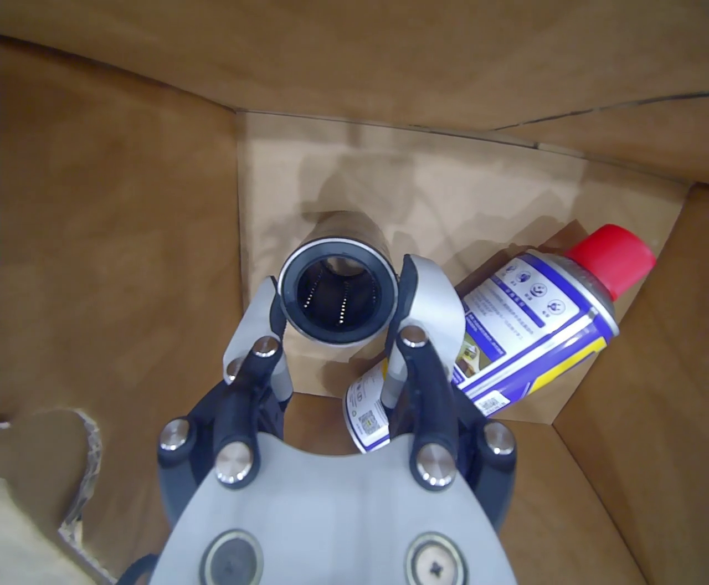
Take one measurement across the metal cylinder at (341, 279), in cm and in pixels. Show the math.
Actual size ~ 4.6 cm
Edge pixels: (281, 297), (390, 265)
Apparent size = sqrt((390 - 281)**2 + (297 - 265)**2) = 114 px
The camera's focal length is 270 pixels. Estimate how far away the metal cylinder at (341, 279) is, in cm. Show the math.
Distance = focal length * actual size / apparent size = 270 * 4.6 / 114 = 10.9 cm
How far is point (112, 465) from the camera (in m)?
0.10
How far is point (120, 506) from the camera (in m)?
0.10
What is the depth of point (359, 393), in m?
0.18
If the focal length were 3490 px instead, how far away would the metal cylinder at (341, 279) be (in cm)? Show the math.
Distance = focal length * actual size / apparent size = 3490 * 4.6 / 114 = 140.8 cm
